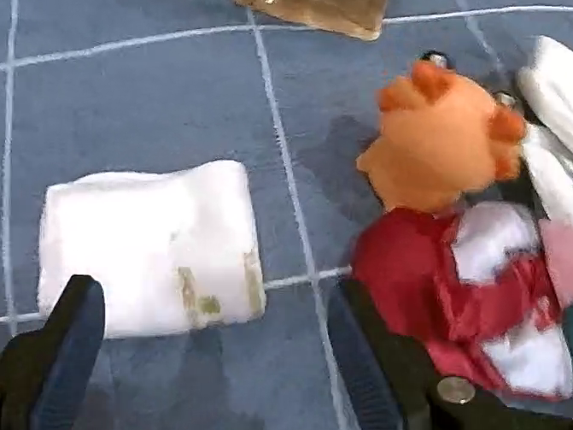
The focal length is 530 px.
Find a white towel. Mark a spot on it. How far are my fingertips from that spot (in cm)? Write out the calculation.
Where the fingertips would meet: pixel (214, 281), depth ~ 13.1 cm
White towel: pixel (169, 244), depth ~ 18.4 cm
Ahead = object depth - fingertip depth = 18.4 - 13.1 = 5.3 cm
Right of the fingertips ~ -1.6 cm
Down from the fingertips ~ 0.1 cm
Straight-line distance = sqrt(ahead**2 + right**2 + down**2) = sqrt(5.3**2 + (-1.6)**2 + 0.1**2) = 5.5 cm
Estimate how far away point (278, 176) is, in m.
0.227
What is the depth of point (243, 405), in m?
0.184
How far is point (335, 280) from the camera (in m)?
0.207
